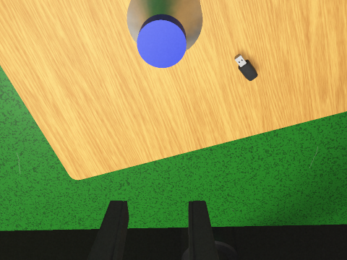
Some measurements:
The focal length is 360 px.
If you measured straight from the surface at [341, 189] to the bottle @ [164, 29] with a ruler, what would you get? Measure in centimeters. No need to be exact. 41 cm
If you measured straight from the plug @ [246, 68] to the surface at [295, 61] with a ruler, what would you get? Measure in centimeters. No need to be exact. 6 cm
If you measured straight from the surface at [184, 136] to the surface at [290, 152] with a ruler, what would you get? Measure in centimeters. No need to be exact. 14 cm
If you measured straight from the surface at [67, 81] to the surface at [267, 253] with a ruler, what would you get? Measure in centimeters. No need to be exact. 51 cm
How much distance separates the camera from the plug @ [246, 68]? Measure in centimeters. No need to be exact. 39 cm
Looking at this photo, what's the depth of the surface at [290, 152]? Measure in centimeters. No need to be exact. 47 cm
Checking: how far is the surface at [184, 136] from my camera right now? Measure in centimeters. No need to be exact. 46 cm
Compared with the surface at [67, 81], is the bottle @ [164, 29] closer to the camera? Return a boolean. true
